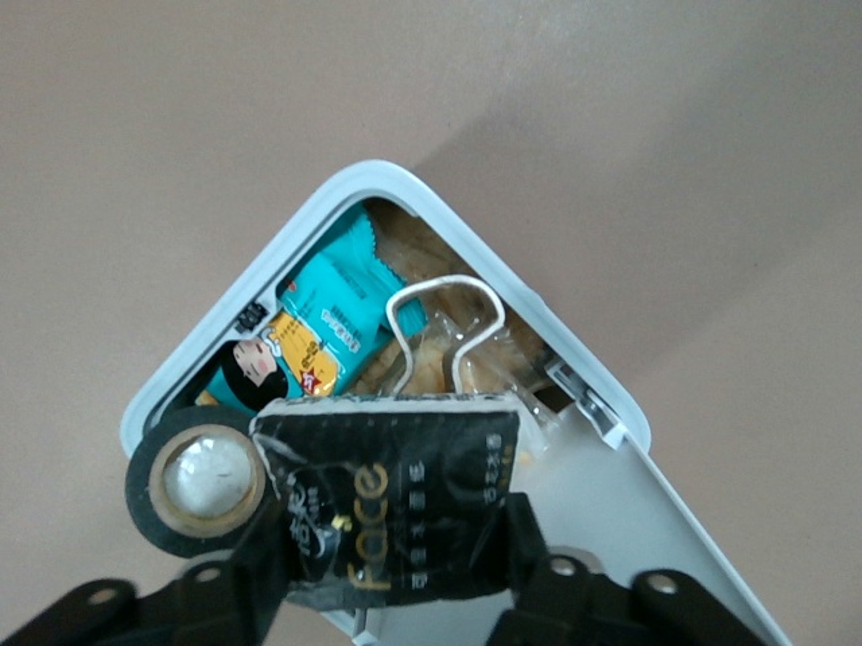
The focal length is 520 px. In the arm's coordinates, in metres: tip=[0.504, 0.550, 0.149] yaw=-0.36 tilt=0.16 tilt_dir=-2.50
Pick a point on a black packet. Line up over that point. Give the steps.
Black packet: at (392, 504)
Spot straight below the gripper: (400, 514)
Offset right in the image ≈ 0.002 m
Offset up in the image ≈ 0.022 m
Image right, in the arm's axes = (cos(yaw), sin(yaw)) = (cos(-0.36), sin(-0.36)) = (0.936, -0.352)
Image up, in the arm's axes = (-sin(yaw), cos(yaw)) = (0.352, 0.936)
Move = offset right × image right + offset up × image up = 0.002 × (0.936, -0.352) + 0.022 × (0.352, 0.936) = (0.010, 0.020) m
Target = tip + move = (0.504, 0.550) + (0.010, 0.020) = (0.514, 0.570) m
Length of the move = √(0.010² + 0.020²) = 0.022 m
Lined up before the move (within 0.02 m)? 0.022 ≥ 0.02, so no
